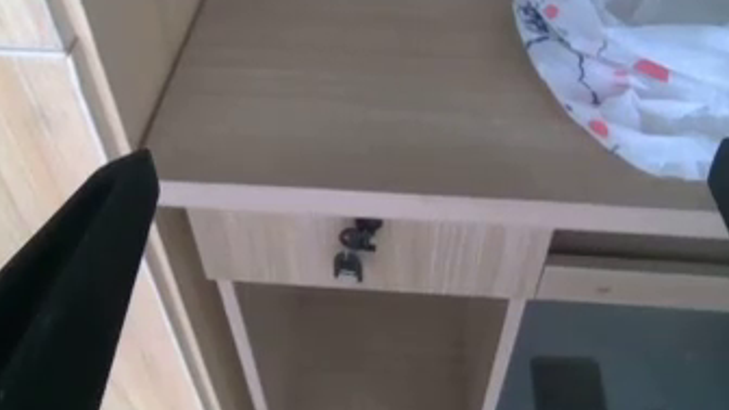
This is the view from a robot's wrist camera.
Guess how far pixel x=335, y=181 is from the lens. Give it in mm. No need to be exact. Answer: 506 millimeters
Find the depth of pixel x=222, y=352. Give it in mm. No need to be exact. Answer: 765 millimeters
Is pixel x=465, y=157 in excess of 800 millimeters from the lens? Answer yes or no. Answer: no
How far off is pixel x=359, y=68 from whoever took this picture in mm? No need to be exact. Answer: 584 millimeters
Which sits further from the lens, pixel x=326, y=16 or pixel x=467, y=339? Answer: pixel x=467, y=339
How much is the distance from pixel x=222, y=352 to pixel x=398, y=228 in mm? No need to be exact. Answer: 321 millimeters
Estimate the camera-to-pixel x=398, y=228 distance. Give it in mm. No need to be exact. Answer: 537 millimeters
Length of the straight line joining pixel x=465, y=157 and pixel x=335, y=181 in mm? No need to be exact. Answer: 97 millimeters
